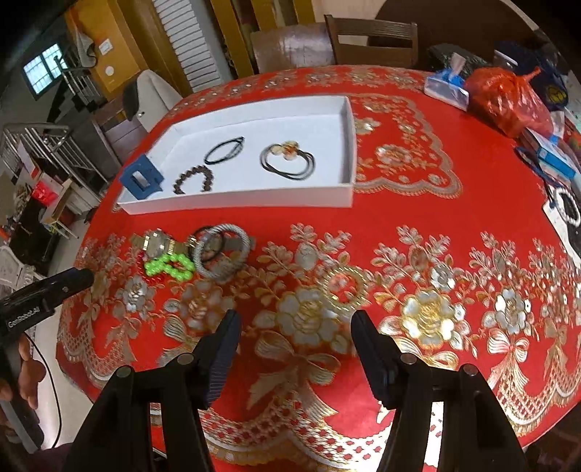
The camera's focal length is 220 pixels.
Is the spot at pixel (387, 84) nearer the camera than the spot at pixel (377, 326) is? Reply YES or NO.
NO.
Is the spot at pixel (281, 197) nearer the camera than the spot at pixel (401, 321) is? Reply YES or NO.
NO.
Is the spot at pixel (199, 389) nearer the camera than the spot at pixel (200, 197) is? Reply YES or NO.
YES.
Give the depth of the spot at pixel (436, 305) relative to the camera.
About 15.9 centimeters.
